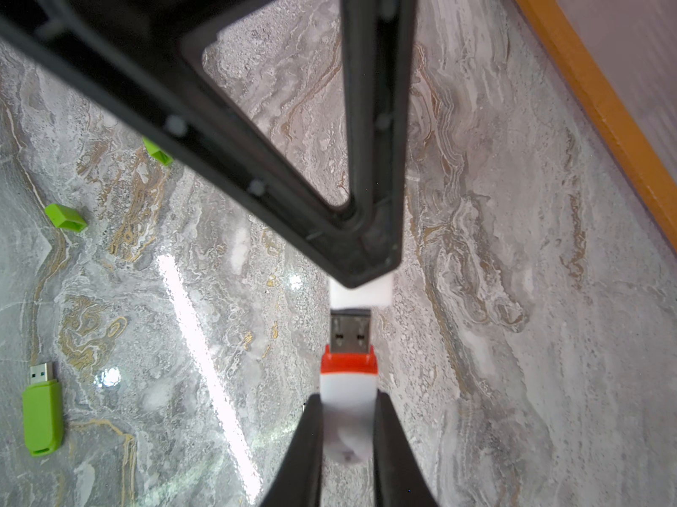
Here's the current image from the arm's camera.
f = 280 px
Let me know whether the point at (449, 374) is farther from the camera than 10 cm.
yes
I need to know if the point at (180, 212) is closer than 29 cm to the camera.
yes
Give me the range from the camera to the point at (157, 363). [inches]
8.3 in, roughly.
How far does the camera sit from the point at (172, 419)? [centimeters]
About 20.7 cm from the camera.
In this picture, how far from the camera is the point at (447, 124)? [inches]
I'd say 9.1 in.
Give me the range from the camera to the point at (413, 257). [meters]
Around 0.219 m.
